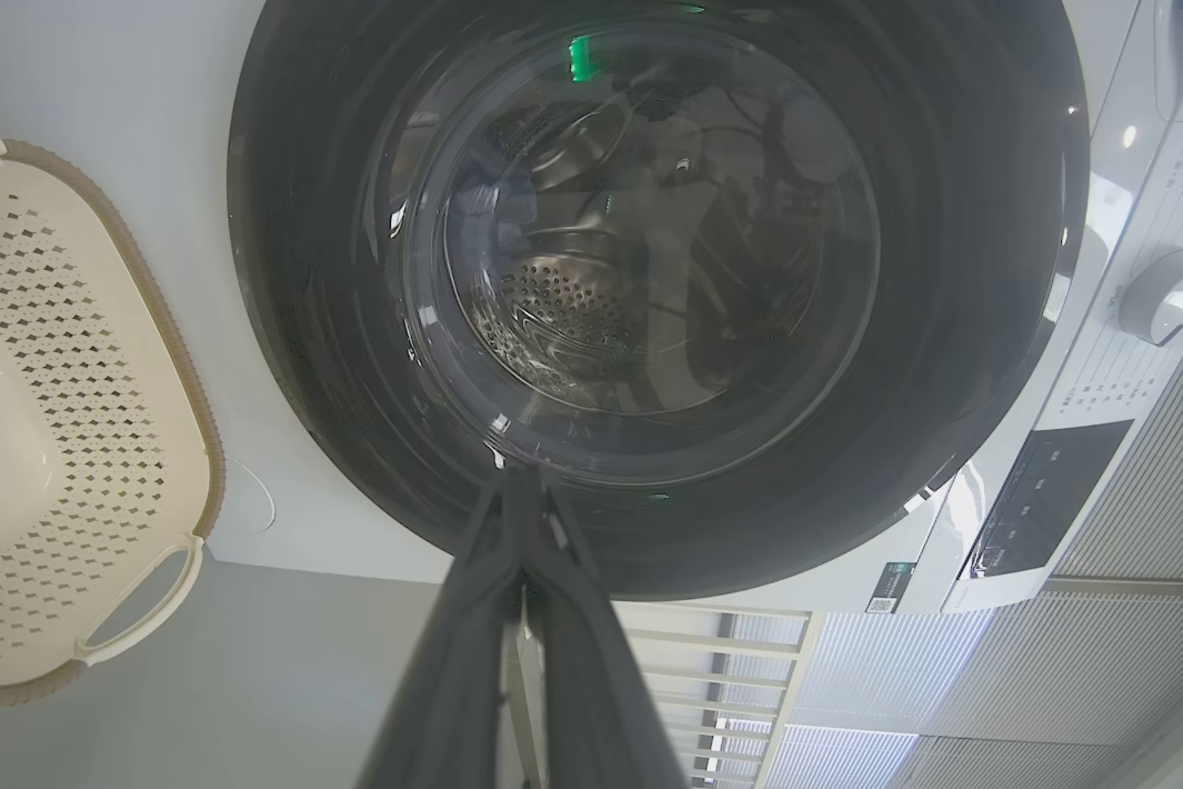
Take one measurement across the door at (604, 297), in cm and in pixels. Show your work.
Actual size ≈ 42.6 cm
Opposite edges: (244, 297), (1046, 297)
Size in pixels = 1046 - 244 = 802 px
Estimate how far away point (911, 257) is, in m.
0.276
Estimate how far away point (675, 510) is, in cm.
37.9
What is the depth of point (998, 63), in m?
0.209
